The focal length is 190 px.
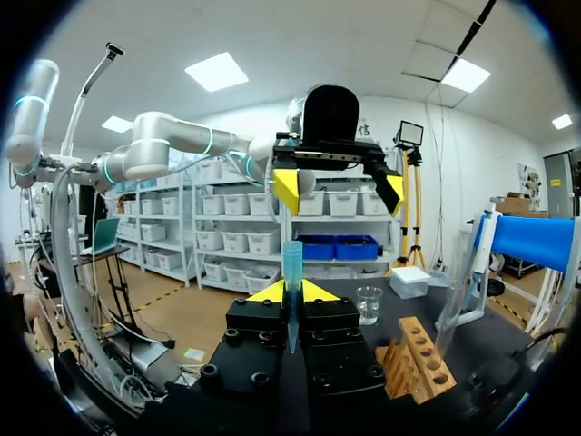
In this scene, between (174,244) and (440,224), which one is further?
(174,244)

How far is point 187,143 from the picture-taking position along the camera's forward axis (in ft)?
1.627

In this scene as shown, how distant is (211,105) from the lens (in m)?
2.462

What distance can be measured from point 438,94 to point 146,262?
5325 millimetres

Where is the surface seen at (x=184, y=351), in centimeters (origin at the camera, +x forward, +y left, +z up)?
(96.0, 81.5, -104.1)

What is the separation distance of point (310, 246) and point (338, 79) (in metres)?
2.037

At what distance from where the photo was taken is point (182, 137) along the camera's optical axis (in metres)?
0.467

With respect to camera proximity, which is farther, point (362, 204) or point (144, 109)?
point (144, 109)

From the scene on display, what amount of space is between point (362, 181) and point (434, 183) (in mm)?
1109

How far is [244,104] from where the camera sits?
2.532m

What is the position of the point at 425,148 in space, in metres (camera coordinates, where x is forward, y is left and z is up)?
(2.089, -1.804, 0.874)

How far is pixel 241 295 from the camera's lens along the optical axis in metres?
2.058

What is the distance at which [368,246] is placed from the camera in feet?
5.528

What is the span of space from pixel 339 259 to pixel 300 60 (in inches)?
84.59

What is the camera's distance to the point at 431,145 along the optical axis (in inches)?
81.31

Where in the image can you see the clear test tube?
(290, 259)

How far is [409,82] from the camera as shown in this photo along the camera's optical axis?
1.703m

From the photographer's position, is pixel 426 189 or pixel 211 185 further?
pixel 211 185
